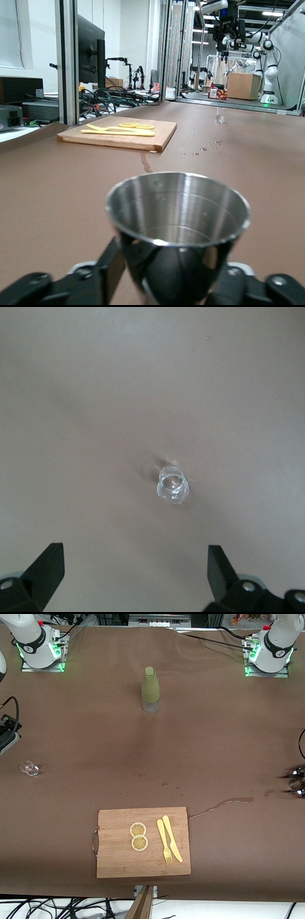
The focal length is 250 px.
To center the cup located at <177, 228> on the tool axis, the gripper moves 0.9 cm right and 3.0 cm up.
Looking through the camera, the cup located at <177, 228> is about 12.1 cm away.
